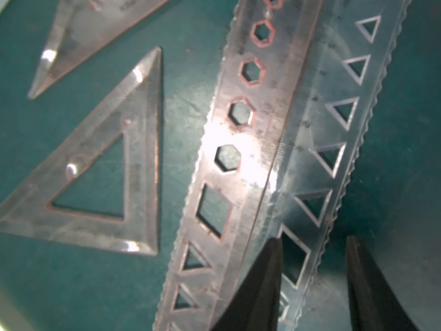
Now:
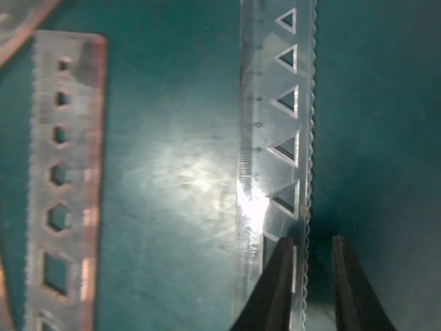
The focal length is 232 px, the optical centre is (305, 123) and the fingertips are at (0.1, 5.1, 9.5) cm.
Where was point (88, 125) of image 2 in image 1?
[286, 70]
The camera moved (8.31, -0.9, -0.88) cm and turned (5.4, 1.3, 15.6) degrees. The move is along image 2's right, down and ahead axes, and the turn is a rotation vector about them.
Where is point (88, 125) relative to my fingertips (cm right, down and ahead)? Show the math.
Match in image 1: (286, 70)
Lens distortion: small
With the camera's turn undone = (286, 70) rotated by (-5.4, -1.3, -15.6) degrees = (271, 100)
Disparity in x = 271 - 88 = 183 px
Pixels from centre = 271 - 305 = -34 px
Depth = (focal length * move right - pixels from centre * move ahead) / disparity = (232 * 8.31 - (-34) * (-0.88)) / 183 = (1927.92 - 29.92) / 183 = 1898 / 183 = 10.4 cm
Right of the camera = (x - centre x) * depth / focal length = (88 - 305) * 10.4 / 232 = -9.7 cm
Down from the camera = (y - centre y) * depth / focal length = (125 - 123) * 10.4 / 232 = 0.1 cm
Offset = (right, down, depth) - fingertips = (-9.7, 0.1, 10.4) - (0.1, 5.1, 9.5) = (-9.8, -5.0, 0.9) cm
Between the fingers? no
